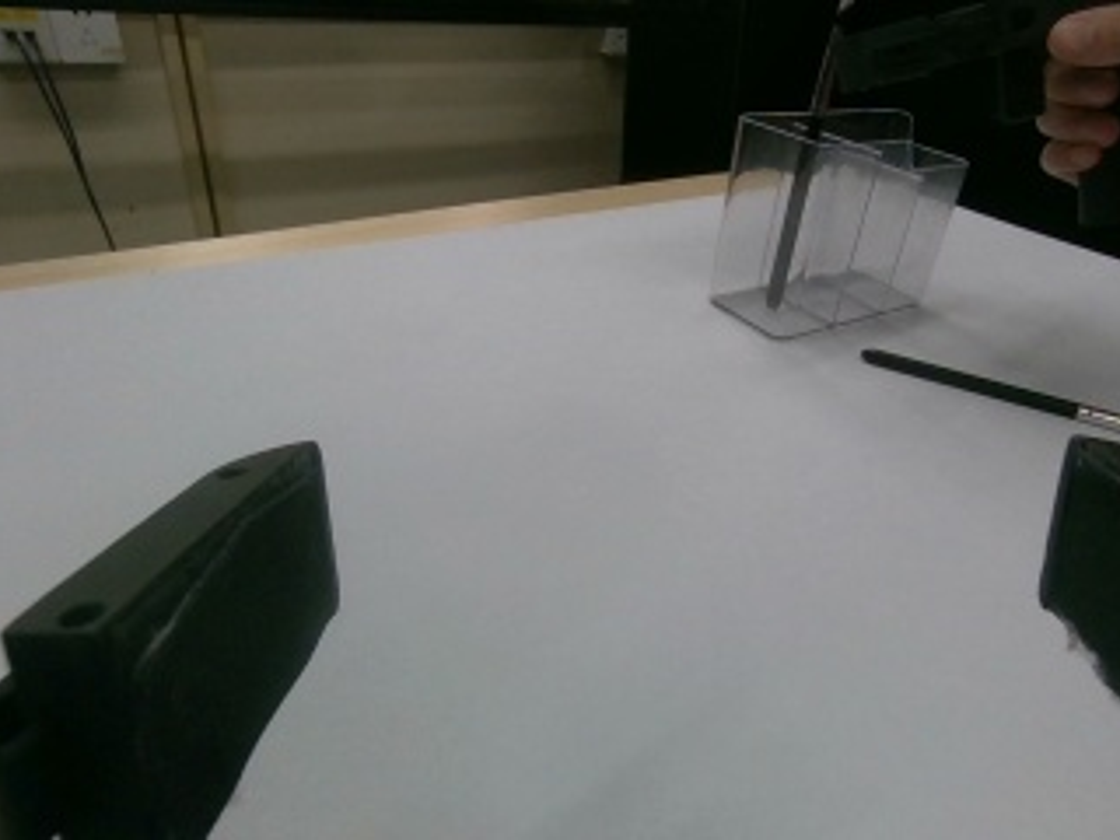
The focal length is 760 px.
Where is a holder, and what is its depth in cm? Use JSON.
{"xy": [831, 246], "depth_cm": 37.8}
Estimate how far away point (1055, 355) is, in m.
0.415
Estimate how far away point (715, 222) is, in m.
0.550
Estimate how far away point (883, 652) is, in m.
0.224
